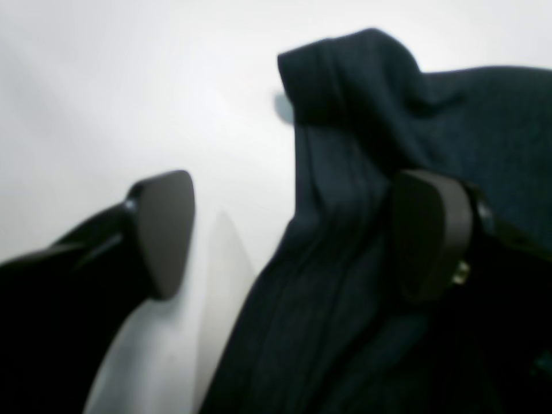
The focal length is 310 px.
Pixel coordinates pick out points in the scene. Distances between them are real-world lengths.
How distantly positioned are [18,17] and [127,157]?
11.8 cm

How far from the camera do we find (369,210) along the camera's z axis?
0.347ft

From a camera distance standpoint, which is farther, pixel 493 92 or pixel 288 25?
pixel 288 25

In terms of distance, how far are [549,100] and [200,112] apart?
0.142 m

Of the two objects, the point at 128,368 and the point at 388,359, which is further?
the point at 128,368

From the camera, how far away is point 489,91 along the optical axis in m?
0.110

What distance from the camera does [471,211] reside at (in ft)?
0.233

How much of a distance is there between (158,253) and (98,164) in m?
0.097

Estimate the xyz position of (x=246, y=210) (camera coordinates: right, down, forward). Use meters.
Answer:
(-0.013, 0.001, 0.140)

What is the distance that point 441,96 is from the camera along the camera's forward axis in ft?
0.360

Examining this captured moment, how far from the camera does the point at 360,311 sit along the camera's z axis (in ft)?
0.329

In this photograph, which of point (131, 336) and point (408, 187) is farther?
point (131, 336)

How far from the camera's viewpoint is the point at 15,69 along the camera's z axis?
0.181m

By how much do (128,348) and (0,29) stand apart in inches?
7.72

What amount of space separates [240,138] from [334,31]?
6.7 centimetres

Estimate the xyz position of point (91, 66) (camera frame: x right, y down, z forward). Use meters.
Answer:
(-0.097, -0.074, 0.172)

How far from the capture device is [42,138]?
0.169 m

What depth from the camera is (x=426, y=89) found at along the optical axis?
0.110 m

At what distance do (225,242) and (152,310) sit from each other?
4.4cm

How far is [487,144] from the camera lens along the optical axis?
0.352ft

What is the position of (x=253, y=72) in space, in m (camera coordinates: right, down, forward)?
(-0.010, -0.064, 0.151)
